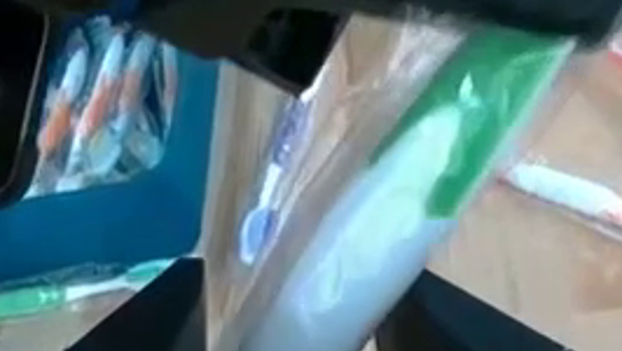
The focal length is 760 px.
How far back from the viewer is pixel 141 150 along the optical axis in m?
0.421

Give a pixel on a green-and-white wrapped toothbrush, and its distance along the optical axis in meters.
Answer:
(426,197), 0.092 meters

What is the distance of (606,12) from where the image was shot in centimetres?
8.4

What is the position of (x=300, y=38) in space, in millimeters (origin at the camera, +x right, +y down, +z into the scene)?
(-3, -34, 189)

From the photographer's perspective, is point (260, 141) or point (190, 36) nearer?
point (190, 36)

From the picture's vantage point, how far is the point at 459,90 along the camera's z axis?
92 millimetres

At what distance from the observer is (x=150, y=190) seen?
0.336m

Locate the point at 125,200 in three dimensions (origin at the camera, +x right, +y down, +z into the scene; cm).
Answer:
(-8.5, 1.1, 33.9)

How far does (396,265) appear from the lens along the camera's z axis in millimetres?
94

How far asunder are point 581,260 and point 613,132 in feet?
0.259

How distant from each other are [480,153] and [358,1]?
0.088 ft

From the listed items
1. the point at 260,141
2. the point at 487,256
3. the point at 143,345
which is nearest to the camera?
the point at 143,345

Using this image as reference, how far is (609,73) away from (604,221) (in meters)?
0.099

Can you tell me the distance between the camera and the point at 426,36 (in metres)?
0.095

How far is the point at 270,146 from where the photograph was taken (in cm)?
42.3

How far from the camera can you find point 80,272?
0.373m

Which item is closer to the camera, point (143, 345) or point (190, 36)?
point (143, 345)

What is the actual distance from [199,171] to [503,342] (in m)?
0.318
